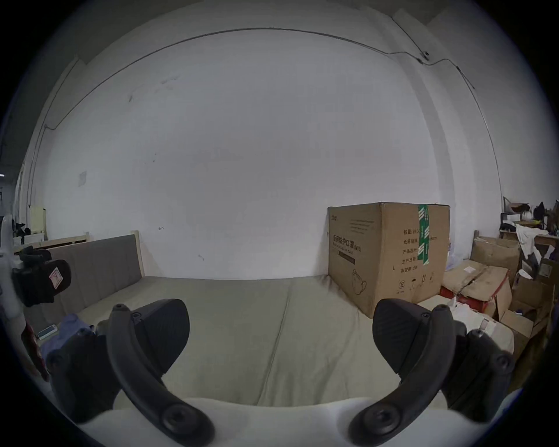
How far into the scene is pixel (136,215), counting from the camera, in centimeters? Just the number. 103.4
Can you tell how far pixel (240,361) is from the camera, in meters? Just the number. 0.386
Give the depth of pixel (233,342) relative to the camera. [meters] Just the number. 0.480
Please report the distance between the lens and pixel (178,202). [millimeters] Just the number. 1061
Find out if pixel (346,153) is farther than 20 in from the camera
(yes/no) Yes
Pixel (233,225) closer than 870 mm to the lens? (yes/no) No
